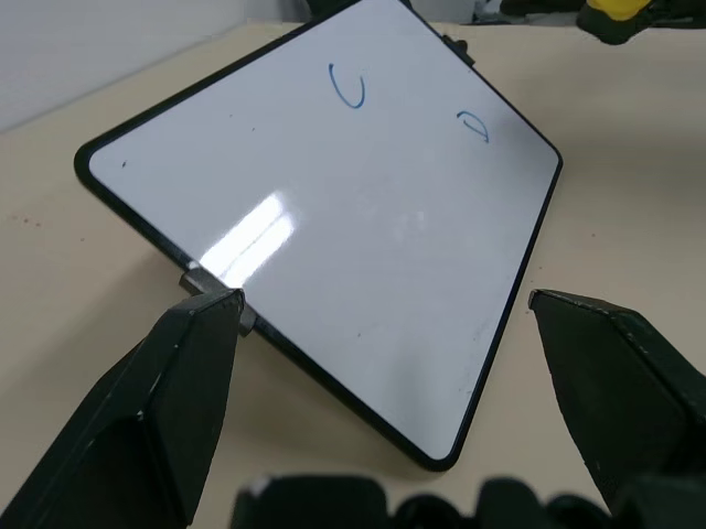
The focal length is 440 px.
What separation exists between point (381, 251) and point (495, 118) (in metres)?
0.179

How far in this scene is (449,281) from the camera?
230 millimetres

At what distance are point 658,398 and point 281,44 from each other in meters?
0.246

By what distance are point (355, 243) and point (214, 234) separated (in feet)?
0.220

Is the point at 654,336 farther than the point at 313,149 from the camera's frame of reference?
No

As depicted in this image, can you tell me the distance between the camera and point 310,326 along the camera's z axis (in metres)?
0.180

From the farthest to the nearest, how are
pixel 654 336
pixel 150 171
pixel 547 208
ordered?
pixel 547 208 → pixel 150 171 → pixel 654 336

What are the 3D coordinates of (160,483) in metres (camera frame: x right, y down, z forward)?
(-0.029, 0.032, 0.064)

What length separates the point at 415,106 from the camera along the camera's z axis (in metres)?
0.281

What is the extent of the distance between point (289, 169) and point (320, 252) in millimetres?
45

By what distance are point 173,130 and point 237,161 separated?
29mm

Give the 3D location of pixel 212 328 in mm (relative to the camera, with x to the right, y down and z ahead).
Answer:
(-27, 12, 83)

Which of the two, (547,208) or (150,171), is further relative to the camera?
(547,208)

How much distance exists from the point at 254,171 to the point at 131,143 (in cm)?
5.1

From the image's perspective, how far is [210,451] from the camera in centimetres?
7.9

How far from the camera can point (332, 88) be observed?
0.248 metres

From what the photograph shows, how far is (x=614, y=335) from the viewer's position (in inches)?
2.86

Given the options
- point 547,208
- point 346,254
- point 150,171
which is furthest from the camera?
point 547,208

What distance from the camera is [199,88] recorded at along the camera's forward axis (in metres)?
0.201

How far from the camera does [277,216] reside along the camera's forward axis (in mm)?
195

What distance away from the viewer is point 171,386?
0.210 ft

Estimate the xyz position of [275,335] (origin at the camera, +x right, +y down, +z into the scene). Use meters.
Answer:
(-0.031, 0.027, 0.171)

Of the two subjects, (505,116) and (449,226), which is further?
(505,116)
